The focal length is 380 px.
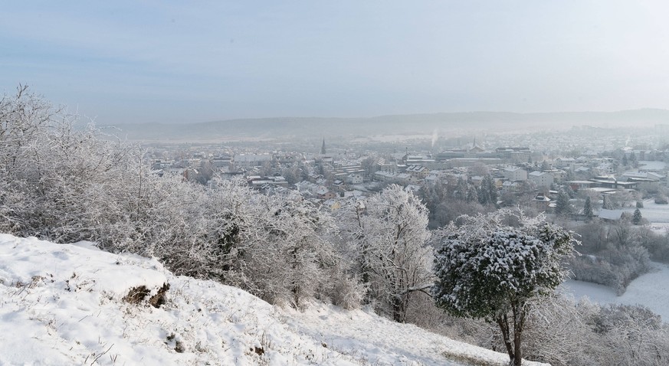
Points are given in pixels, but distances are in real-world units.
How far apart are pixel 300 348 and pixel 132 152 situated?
11349mm

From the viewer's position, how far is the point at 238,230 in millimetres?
14148

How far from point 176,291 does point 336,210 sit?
18383 mm

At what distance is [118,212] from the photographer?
1152cm

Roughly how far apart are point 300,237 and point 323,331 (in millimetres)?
5615

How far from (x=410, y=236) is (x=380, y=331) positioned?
9.19m

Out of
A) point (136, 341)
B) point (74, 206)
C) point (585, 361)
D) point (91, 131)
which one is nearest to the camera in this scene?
point (136, 341)

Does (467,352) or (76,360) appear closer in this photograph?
(76,360)

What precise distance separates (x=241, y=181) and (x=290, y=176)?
53.5 meters

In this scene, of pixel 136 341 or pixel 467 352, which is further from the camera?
pixel 467 352

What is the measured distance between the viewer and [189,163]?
5666 centimetres

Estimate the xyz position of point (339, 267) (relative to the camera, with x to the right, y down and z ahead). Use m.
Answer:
(0.23, 4.17, 18.64)

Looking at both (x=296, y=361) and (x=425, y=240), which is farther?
(x=425, y=240)

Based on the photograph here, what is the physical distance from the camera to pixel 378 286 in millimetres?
22172

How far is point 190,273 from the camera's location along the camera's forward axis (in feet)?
40.0

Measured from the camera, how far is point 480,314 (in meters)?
10.9

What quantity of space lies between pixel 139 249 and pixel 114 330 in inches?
270

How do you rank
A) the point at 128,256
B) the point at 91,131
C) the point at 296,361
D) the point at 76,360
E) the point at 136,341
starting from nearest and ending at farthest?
the point at 76,360, the point at 136,341, the point at 296,361, the point at 128,256, the point at 91,131

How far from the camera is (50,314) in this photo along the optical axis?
448 centimetres

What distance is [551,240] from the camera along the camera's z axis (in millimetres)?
10531

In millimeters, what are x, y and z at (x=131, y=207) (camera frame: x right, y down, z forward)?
(-6726, 800, 12547)

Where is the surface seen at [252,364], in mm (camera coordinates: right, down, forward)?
(-1169, 2596, 5402)

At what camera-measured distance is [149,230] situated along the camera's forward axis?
37.4 feet
